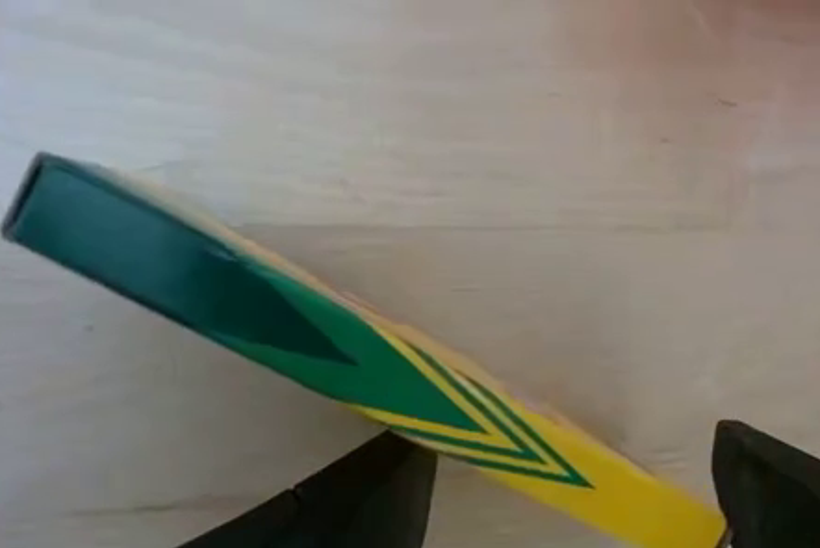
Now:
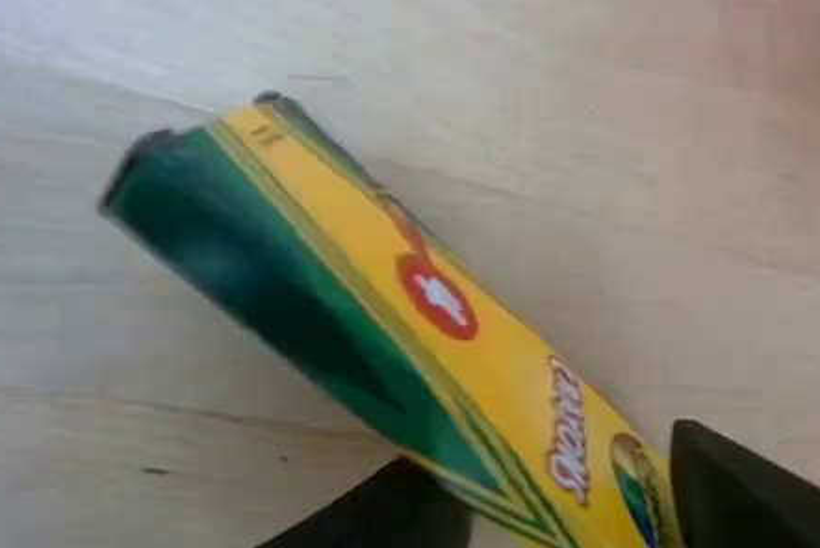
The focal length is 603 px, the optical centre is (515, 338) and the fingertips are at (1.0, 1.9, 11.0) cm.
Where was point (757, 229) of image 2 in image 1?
[649, 200]
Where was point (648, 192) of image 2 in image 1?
[523, 192]
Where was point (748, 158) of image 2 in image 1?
[615, 134]
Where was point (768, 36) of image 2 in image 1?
[601, 11]
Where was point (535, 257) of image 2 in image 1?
[430, 282]
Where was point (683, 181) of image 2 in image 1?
[555, 172]
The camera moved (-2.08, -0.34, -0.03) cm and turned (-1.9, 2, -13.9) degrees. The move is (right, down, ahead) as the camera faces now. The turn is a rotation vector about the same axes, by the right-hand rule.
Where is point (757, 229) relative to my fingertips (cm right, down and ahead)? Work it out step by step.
Same point in image 1: (649, 200)
Lens distortion: small
Without the rotation = (649, 200) rotated by (1.9, -2, 13.9) degrees = (660, 214)
Shift in x = 660 - 757 = -97 px
Pixels from centre = 660 - 515 = 145 px
Depth = (focal length · move right - pixels from centre · move ahead) / shift = (603 · (-2.08) - 145 · (-0.03)) / (-97) = (-1254.24 - (-4.35)) / (-97) = -1249.89 / (-97) = 12.9 cm
Right of the camera = (x - centre x) · depth / focal length = (757 - 515) · 12.9 / 603 = 5.2 cm
Down from the camera = (y - centre y) · depth / focal length = (229 - 338) · 12.9 / 603 = -2.3 cm
Offset = (right, down, depth) - fingertips = (5.2, -2.3, 12.9) - (1.0, 1.9, 11.0) = (4.2, -4.2, 1.9) cm
Between the fingers? no
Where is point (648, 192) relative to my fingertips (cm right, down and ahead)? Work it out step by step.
Same point in image 1: (523, 192)
Lens distortion: small
Without the rotation = (523, 192) rotated by (1.9, -2, 13.9) degrees = (540, 175)
Shift in x = 540 - 648 = -108 px
Pixels from centre = 540 - 515 = 25 px
Depth = (focal length · move right - pixels from centre · move ahead) / shift = (603 · (-2.08) - 25 · (-0.03)) / (-108) = (-1254.24 - (-0.75)) / (-108) = -1253.49 / (-108) = 11.6 cm
Right of the camera = (x - centre x) · depth / focal length = (648 - 515) · 11.6 / 603 = 2.6 cm
Down from the camera = (y - centre y) · depth / focal length = (192 - 338) · 11.6 / 603 = -2.8 cm
Offset = (right, down, depth) - fingertips = (2.6, -2.8, 11.6) - (1.0, 1.9, 11.0) = (1.6, -4.7, 0.6) cm
Between the fingers? no
